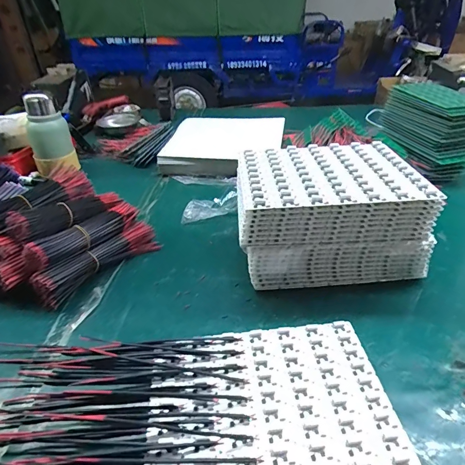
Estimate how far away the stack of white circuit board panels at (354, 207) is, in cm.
55.1
